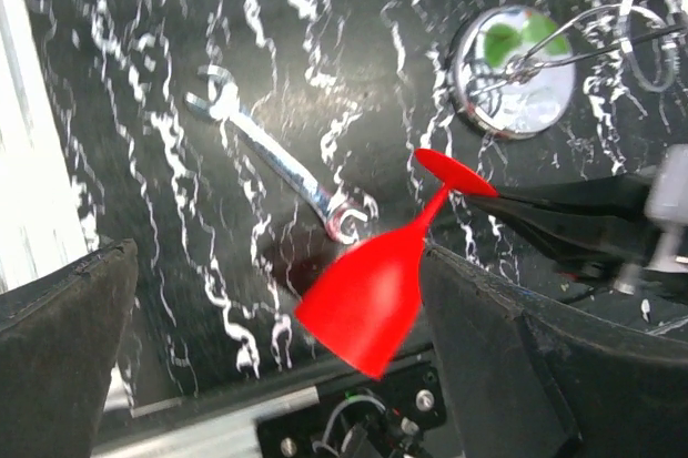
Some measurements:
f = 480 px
Question: How far to the left or right of where the gripper is pointing is the steel wrench?
Answer: 5.5 centimeters right

Question: would 10 centimeters of forward travel leave the gripper short of the steel wrench
Answer: yes

